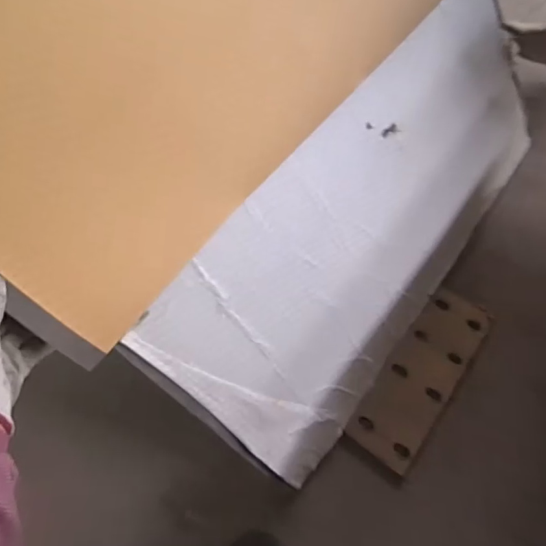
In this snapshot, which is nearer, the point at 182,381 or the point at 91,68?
the point at 91,68

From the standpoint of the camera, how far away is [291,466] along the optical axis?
2.568ft

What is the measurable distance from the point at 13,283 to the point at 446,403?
76.2 cm

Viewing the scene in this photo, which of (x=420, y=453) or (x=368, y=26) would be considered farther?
(x=420, y=453)

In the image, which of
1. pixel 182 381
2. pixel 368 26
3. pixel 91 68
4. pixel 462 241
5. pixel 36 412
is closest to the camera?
pixel 91 68

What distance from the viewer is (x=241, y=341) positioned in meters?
0.699

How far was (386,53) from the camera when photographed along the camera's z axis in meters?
0.761

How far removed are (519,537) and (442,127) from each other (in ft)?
2.417

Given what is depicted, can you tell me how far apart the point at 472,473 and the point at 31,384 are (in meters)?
0.797

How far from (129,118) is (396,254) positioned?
21.28 inches

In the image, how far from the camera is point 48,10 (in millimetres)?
546

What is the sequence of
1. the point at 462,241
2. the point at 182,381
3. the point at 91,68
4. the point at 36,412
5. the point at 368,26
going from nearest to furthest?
the point at 91,68 < the point at 182,381 < the point at 368,26 < the point at 36,412 < the point at 462,241

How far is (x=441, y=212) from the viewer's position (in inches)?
36.13

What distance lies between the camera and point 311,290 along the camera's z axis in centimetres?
75.6

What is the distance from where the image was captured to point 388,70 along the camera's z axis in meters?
0.769

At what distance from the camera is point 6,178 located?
20.85 inches

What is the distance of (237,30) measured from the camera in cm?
63.8

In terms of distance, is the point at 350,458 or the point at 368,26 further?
the point at 350,458

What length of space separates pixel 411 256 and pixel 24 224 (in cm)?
68.2

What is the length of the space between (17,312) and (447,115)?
2.595 feet

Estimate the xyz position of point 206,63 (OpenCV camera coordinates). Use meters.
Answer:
(-0.095, -0.300, 0.630)

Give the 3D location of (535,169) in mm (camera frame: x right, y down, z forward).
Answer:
(693, -275, 1180)

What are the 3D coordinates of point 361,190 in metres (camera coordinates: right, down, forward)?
(0.157, -0.149, 0.796)
